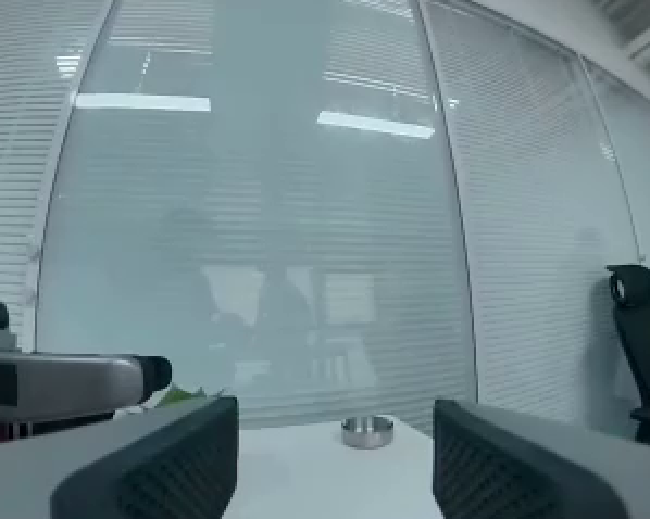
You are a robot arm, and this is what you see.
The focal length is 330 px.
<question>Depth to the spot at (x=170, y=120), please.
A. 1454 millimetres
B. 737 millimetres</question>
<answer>B. 737 millimetres</answer>
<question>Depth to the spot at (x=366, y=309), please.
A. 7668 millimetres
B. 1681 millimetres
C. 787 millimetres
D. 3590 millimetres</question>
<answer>C. 787 millimetres</answer>
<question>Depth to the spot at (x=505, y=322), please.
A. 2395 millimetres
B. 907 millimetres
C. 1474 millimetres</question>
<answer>B. 907 millimetres</answer>
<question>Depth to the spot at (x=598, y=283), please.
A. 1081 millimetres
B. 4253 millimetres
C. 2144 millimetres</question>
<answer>A. 1081 millimetres</answer>
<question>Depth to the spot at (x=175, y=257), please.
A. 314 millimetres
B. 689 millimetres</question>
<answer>B. 689 millimetres</answer>
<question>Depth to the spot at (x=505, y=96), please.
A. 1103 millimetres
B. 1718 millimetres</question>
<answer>A. 1103 millimetres</answer>
